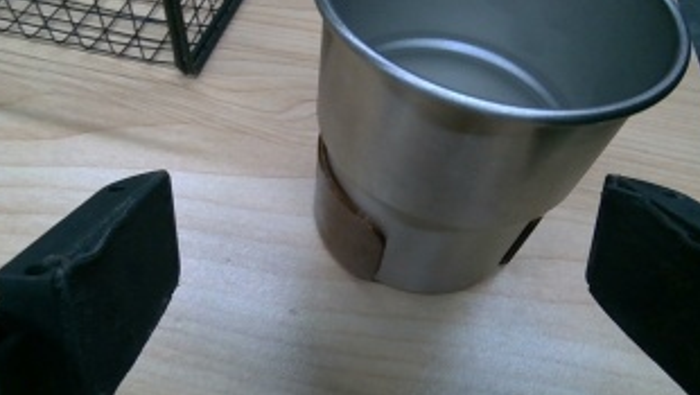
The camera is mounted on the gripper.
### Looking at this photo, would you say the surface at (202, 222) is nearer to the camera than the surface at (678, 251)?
No.

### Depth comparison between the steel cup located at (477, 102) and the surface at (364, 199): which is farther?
The surface at (364, 199), I'd say.

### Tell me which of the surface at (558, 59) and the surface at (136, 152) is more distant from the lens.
The surface at (136, 152) is farther.

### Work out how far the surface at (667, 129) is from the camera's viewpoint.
Roughly 20.8 centimetres from the viewpoint.

